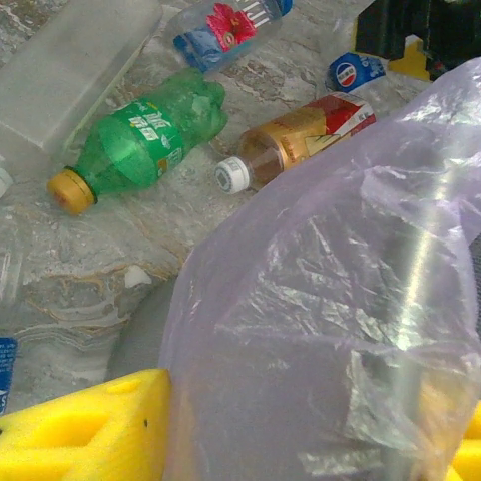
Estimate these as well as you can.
In the camera image, which one lacks the other on its left side: the blue-capped bottle @ (211,34) or the orange cap @ (69,189)?

The orange cap

If the green bottle @ (138,142) started tipping sideways toward the blue-capped bottle @ (211,34), which side of the green bottle @ (138,142), left or right as the camera sees it, would need a brace?

Right

With a single light equally far from each, which of the green bottle @ (138,142) or the orange cap @ (69,189) would shade a tinier patch of the surface behind it?

The orange cap

Which would be more likely to stick out past the edges of a small coaster if placed on it, the orange cap @ (69,189) or the green bottle @ (138,142)?

The green bottle

